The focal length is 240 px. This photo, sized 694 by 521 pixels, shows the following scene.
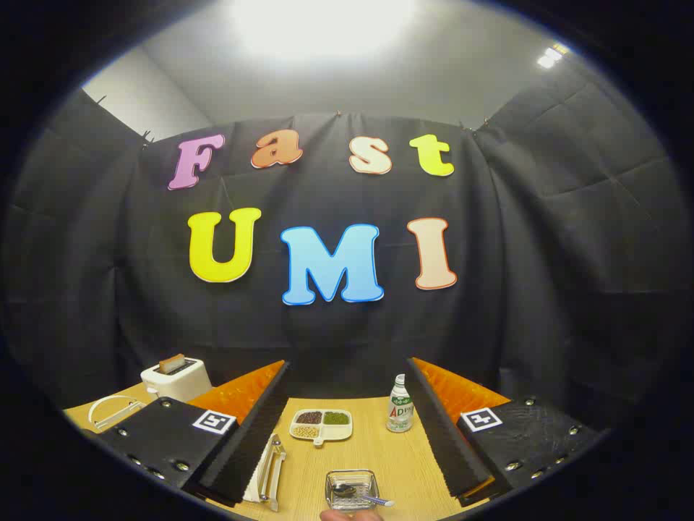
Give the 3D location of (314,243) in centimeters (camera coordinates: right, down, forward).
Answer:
(-10.6, -6.4, 77.2)

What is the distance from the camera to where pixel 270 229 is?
30.32 inches

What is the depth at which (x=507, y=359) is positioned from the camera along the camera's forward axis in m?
0.660

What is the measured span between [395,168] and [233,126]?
752 millimetres

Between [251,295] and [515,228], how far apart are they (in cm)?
100.4

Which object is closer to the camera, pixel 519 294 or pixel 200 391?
pixel 200 391

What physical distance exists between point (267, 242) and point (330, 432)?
677mm

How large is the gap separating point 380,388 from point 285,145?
111.0 centimetres

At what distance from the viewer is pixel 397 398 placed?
1.336ft

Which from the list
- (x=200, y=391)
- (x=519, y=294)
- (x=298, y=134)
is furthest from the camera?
(x=298, y=134)

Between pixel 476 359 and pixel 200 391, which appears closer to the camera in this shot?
pixel 200 391

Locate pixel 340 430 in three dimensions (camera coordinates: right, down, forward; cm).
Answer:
(-1.7, 46.0, 42.3)

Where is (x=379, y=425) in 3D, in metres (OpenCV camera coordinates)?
(0.079, 0.470, 0.448)

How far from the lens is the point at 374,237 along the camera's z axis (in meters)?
0.790

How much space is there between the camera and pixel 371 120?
0.866 m

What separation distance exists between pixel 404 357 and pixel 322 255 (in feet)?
1.601

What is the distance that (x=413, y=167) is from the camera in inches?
33.27

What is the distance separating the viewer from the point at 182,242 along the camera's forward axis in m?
0.736

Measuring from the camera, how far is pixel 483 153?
34.05 inches

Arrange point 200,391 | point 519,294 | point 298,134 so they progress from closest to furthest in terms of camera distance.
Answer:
1. point 200,391
2. point 519,294
3. point 298,134

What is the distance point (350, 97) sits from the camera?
1.399 m

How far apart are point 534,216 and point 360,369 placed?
2.911ft
